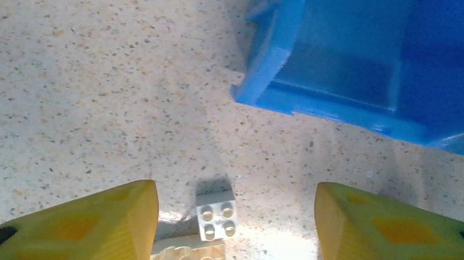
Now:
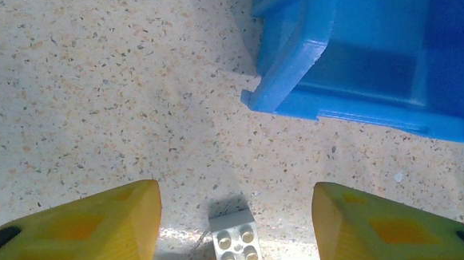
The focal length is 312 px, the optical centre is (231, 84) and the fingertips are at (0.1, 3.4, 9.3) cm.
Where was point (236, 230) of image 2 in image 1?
[218, 205]
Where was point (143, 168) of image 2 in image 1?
[141, 146]
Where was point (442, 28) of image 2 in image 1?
[418, 43]
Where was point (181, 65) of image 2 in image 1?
[181, 58]
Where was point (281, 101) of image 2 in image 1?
[258, 97]
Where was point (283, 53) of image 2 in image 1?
[260, 56]
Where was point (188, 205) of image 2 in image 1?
[179, 182]
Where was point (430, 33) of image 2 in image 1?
[407, 47]
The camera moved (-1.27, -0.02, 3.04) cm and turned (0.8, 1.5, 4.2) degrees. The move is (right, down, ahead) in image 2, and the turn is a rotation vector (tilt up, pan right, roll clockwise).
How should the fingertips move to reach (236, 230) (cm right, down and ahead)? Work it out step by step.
In image 1: (218, 205)
Lens distortion: small
Without the rotation = (218, 205) rotated by (-0.8, -1.5, -4.2) degrees = (219, 211)
Shift in y = 211 - 230 = -19 px
Pixels from centre = 211 - 84 = 127 px
Depth = (focal length * move down - pixels from centre * move ahead) / shift = (312 * (-0.02) - 127 * 3.04) / (-19) = (-6.24 - 386.08) / (-19) = -392.32 / (-19) = 20.6 cm
Right of the camera = (x - centre x) * depth / focal length = (236 - 231) * 20.6 / 312 = 0.3 cm
Down from the camera = (y - centre y) * depth / focal length = (230 - 84) * 20.6 / 312 = 9.6 cm
Offset = (right, down, depth) - fingertips = (0.3, 9.6, 20.6) - (0.1, 3.4, 9.3) = (0.2, 6.2, 11.3) cm
Would the fingertips close on that exact spot? no
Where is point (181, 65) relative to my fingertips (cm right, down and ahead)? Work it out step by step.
In image 1: (181, 58)
Lens distortion: small
Without the rotation = (181, 58) rotated by (-0.8, -1.5, -4.2) degrees = (171, 66)
Shift in x = 171 - 181 = -10 px
Pixels from centre = 171 - 231 = -60 px
Depth = (focal length * move right - pixels from centre * move ahead) / shift = (312 * (-1.27) - (-60) * 3.04) / (-10) = (-396.24 - (-182.4)) / (-10) = -213.84 / (-10) = 21.4 cm
Right of the camera = (x - centre x) * depth / focal length = (181 - 231) * 21.4 / 312 = -3.4 cm
Down from the camera = (y - centre y) * depth / focal length = (65 - 84) * 21.4 / 312 = -1.3 cm
Offset = (right, down, depth) - fingertips = (-3.4, -1.3, 21.4) - (0.1, 3.4, 9.3) = (-3.5, -4.7, 12.1) cm
Would the fingertips close on that exact spot? no
